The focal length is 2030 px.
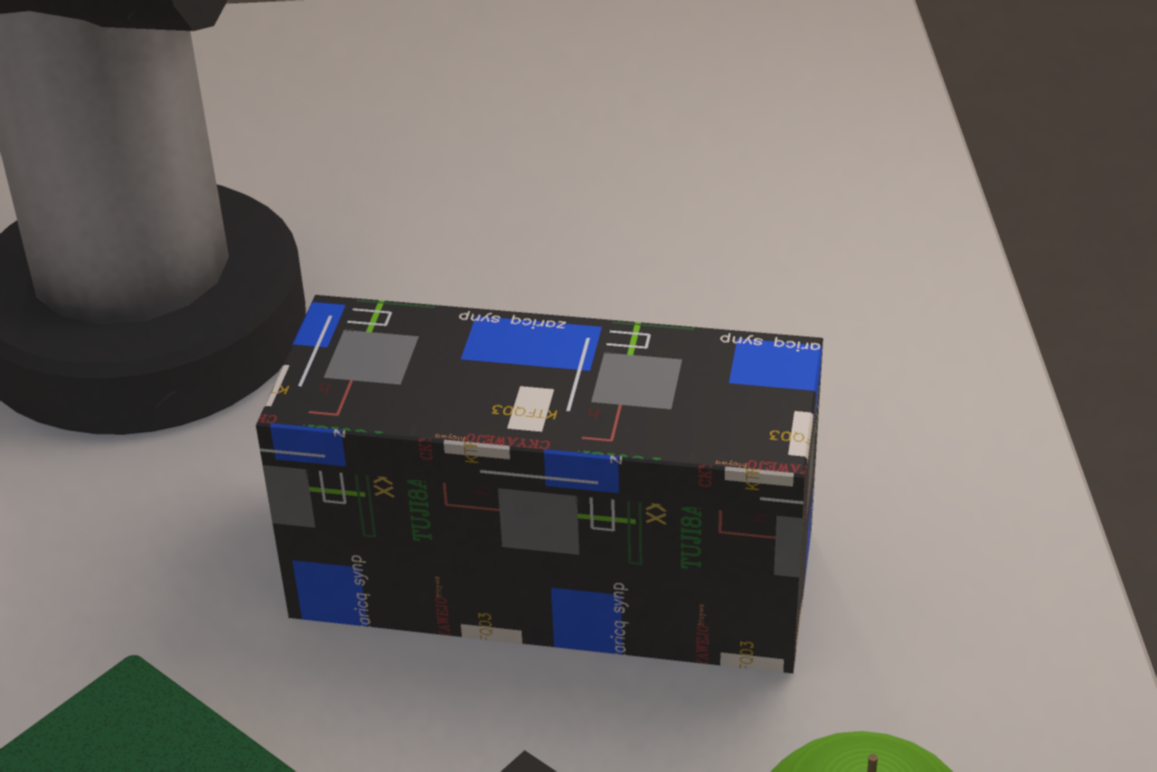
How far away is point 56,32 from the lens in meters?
0.69

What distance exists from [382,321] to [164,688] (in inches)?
5.47

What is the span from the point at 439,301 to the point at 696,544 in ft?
0.76

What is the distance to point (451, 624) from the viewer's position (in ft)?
2.23

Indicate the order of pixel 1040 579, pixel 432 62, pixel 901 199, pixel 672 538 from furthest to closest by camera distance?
pixel 432 62, pixel 901 199, pixel 1040 579, pixel 672 538

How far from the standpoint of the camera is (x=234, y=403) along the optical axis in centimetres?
77.6

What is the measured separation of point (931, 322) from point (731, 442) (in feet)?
0.70

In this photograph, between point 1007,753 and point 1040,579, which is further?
point 1040,579

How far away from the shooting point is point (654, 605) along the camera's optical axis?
25.80 inches

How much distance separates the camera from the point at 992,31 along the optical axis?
2.41m

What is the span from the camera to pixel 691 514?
2.057ft

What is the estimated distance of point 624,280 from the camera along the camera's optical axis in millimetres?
835

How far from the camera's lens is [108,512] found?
28.95 inches

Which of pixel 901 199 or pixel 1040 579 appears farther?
pixel 901 199

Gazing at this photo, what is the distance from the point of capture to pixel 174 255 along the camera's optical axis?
2.479ft

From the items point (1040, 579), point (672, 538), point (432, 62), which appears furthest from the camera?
point (432, 62)

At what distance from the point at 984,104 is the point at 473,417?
175.4 cm

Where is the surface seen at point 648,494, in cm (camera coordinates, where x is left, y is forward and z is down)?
(-2.2, 62.5, 3.4)

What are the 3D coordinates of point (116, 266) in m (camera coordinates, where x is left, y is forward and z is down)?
(0.171, 0.748, -0.044)

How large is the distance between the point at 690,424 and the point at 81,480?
250 millimetres

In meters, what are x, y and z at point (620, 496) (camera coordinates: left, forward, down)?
(-0.013, 0.627, 0.034)

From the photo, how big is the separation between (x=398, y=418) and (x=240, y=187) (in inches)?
11.58
